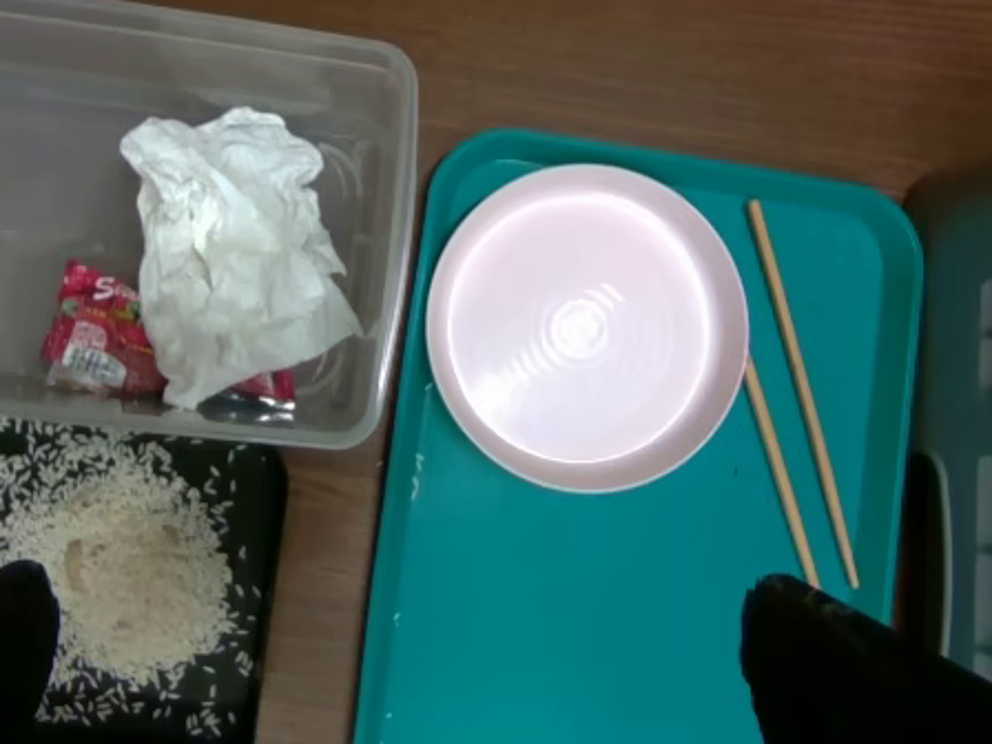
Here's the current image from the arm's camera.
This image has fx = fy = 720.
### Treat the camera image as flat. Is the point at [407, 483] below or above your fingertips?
above

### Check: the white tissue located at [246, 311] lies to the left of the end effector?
yes

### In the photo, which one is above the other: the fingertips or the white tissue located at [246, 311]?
the white tissue located at [246, 311]

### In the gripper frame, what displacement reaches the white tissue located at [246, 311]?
left 8.1 cm, down 7.6 cm, forward 27.4 cm

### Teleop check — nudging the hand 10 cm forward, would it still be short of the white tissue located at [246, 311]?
yes

